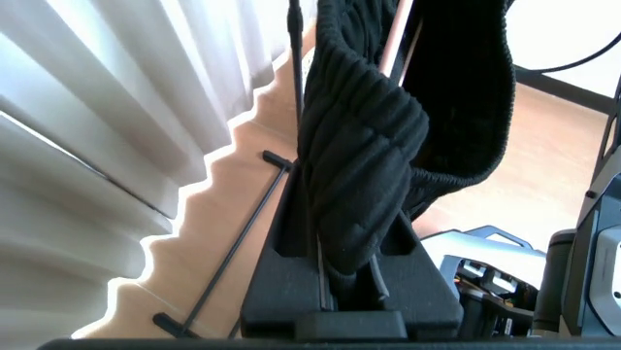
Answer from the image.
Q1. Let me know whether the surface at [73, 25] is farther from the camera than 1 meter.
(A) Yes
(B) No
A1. B

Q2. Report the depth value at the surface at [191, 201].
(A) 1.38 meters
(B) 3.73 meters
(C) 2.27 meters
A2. A

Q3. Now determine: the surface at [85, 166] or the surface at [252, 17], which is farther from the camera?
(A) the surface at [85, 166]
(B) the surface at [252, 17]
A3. B

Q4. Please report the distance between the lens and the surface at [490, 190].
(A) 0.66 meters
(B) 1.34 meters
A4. B

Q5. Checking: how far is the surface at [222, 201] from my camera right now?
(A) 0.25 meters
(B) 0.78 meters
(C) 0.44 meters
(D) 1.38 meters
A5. D

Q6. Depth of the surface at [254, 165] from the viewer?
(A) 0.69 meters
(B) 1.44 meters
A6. B

